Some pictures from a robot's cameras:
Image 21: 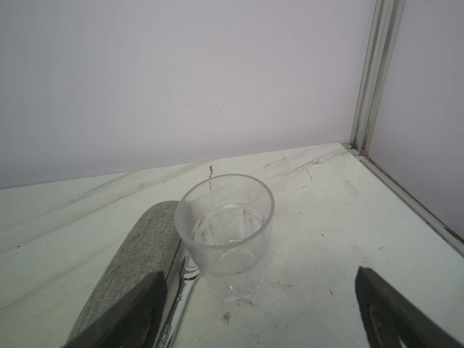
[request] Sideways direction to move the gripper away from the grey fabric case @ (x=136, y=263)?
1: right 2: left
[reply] 1
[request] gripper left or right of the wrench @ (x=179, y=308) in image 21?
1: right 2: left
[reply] 1
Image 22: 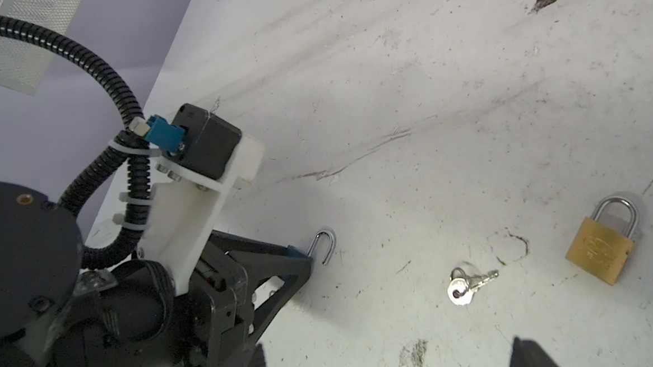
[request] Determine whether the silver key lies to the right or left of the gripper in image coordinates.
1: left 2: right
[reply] 2
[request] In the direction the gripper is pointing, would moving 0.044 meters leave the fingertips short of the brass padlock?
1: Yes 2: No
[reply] 1
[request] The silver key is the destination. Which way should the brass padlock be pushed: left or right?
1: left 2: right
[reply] 1
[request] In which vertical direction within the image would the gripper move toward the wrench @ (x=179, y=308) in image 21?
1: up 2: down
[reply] 2
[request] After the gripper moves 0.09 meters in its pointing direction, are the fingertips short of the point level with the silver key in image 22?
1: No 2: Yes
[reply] 2
